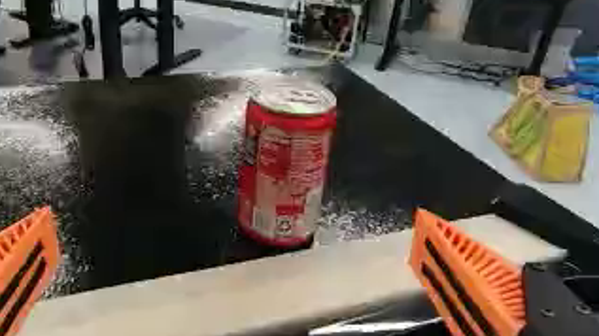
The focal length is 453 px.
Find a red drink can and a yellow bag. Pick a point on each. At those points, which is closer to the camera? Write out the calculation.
Red drink can: pixel (284, 167), depth ≈ 27.8 cm
Yellow bag: pixel (546, 129), depth ≈ 189.7 cm
Comparison: 27.8 < 189.7
Closer: red drink can
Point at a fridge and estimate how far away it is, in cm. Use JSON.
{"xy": [150, 147], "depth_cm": 43.0}
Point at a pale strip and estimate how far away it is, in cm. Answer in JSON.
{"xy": [233, 316], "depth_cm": 26.2}
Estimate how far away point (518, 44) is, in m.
3.065
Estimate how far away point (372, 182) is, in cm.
39.3
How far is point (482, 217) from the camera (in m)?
0.354
